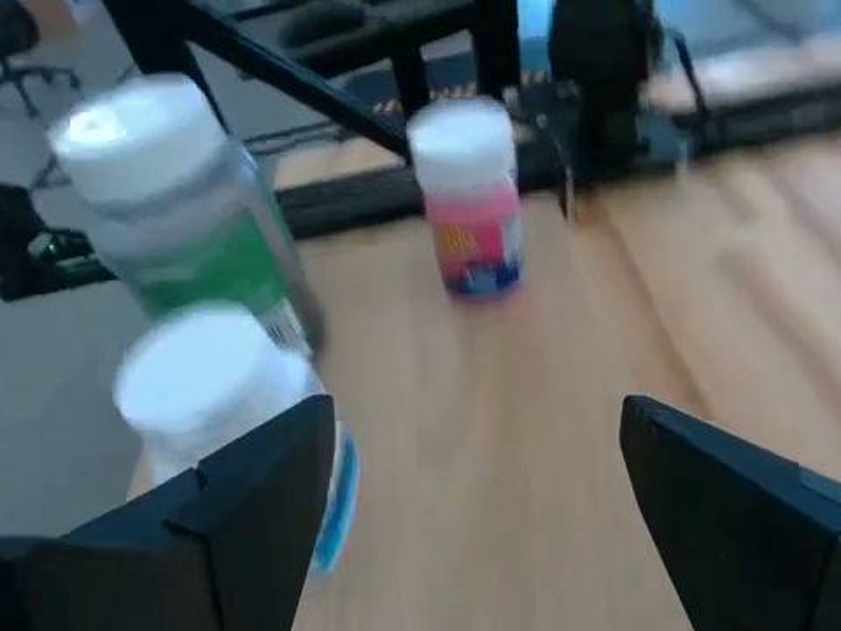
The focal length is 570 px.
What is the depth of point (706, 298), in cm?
42.0
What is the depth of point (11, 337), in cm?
182.3
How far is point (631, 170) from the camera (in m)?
0.53
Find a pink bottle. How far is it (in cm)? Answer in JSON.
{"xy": [459, 132], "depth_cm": 20.6}
